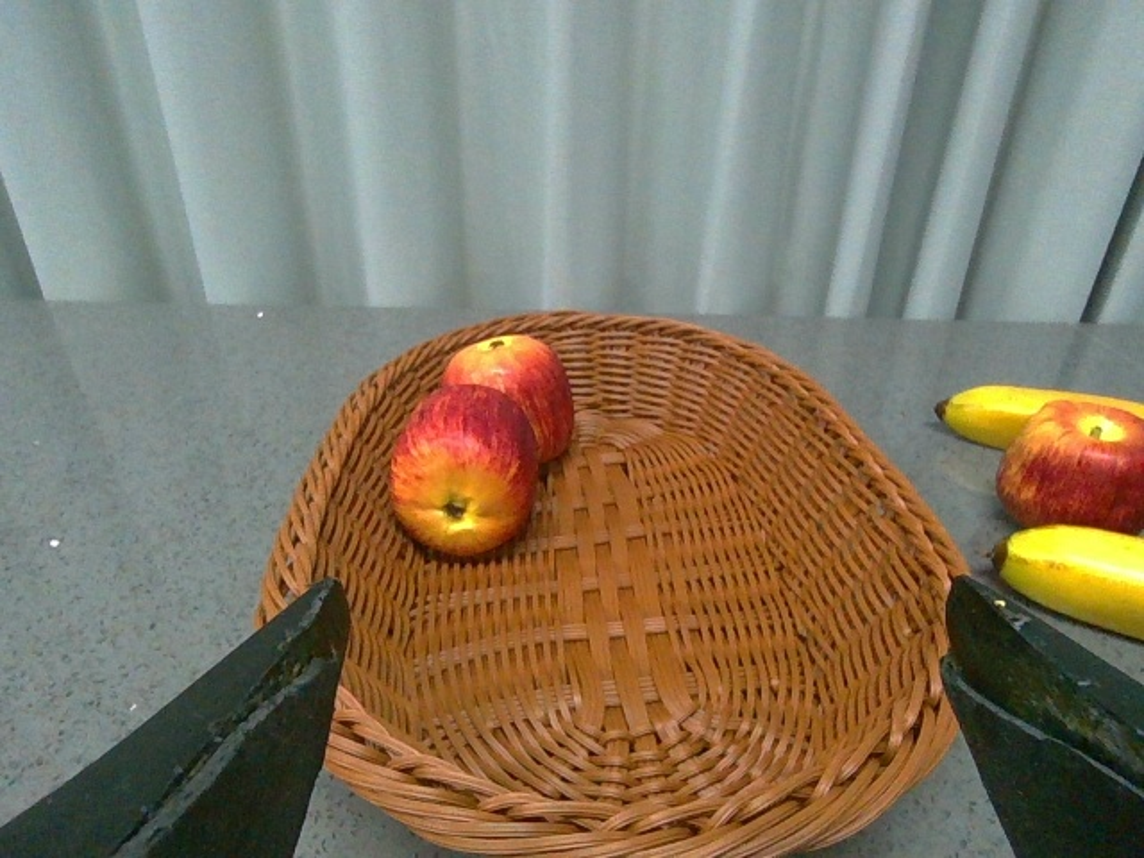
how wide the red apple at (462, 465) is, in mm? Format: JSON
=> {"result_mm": 62}
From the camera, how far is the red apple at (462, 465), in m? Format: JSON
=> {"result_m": 0.290}
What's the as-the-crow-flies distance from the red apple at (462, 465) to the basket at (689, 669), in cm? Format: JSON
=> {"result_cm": 11.9}
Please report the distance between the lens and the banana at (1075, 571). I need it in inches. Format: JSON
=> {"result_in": 11.8}
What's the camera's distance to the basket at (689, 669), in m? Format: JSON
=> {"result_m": 0.269}
